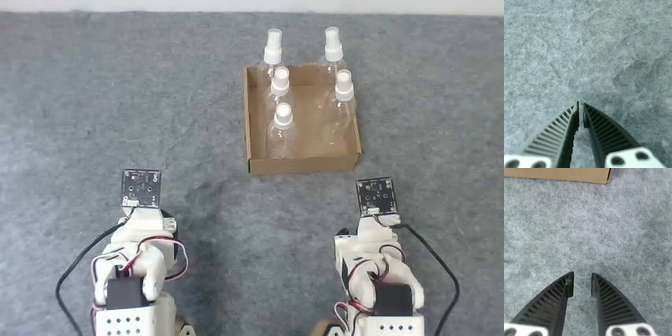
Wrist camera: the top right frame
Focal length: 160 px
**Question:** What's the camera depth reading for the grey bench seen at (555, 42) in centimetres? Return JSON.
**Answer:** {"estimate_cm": 17.7}

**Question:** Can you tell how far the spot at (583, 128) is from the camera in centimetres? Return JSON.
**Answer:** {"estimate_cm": 14.6}

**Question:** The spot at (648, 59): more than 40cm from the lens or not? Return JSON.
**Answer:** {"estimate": false}

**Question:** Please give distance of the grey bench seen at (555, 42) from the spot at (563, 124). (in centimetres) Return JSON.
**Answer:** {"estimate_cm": 10.5}

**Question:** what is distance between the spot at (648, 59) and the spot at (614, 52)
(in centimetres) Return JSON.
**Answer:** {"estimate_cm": 3.6}

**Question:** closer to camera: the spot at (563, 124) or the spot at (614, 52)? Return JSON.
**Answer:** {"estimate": "spot at (563, 124)"}

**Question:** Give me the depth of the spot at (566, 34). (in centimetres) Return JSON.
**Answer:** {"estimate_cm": 17.9}

